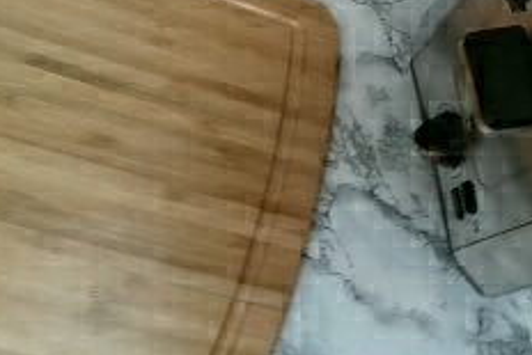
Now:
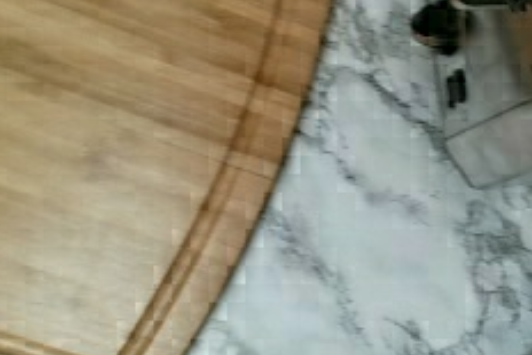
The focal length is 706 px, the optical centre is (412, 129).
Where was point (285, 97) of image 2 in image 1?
[292, 223]
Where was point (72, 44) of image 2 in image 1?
[72, 190]
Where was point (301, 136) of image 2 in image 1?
[307, 260]
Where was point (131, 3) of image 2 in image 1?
[131, 143]
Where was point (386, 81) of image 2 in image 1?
[386, 195]
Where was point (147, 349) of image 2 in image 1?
out of view
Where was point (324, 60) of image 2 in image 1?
[325, 180]
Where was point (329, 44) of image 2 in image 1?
[328, 164]
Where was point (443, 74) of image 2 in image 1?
[448, 185]
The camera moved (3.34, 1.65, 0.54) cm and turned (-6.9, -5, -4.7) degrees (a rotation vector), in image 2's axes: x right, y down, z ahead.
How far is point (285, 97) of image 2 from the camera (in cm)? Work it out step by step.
Same point in image 1: (292, 223)
Lens distortion: small
Corrected for the turn = (292, 223) rotated by (6.9, 5, 4.7) degrees = (352, 129)
Disparity in x = 352 - 285 = 67 px
Pixels from centre = 352 - 412 = -60 px
Depth = (focal length * move right - pixels from centre * move ahead) / disparity = (706 * 3.34 - (-60) * 0.54) / 67 = (2358.04 - (-32.4)) / 67 = 2390.44 / 67 = 35.7 cm
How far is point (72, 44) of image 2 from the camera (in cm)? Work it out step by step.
Same point in image 1: (72, 190)
Lens distortion: small
Corrected for the turn = (72, 190) rotated by (6.9, 5, 4.7) degrees = (145, 80)
Disparity in x = 145 - 72 = 73 px
Pixels from centre = 145 - 412 = -267 px
Depth = (focal length * move right - pixels from centre * move ahead) / disparity = (706 * 3.34 - (-267) * 0.54) / 73 = (2358.04 - (-144.18)) / 73 = 2502.22 / 73 = 34.3 cm
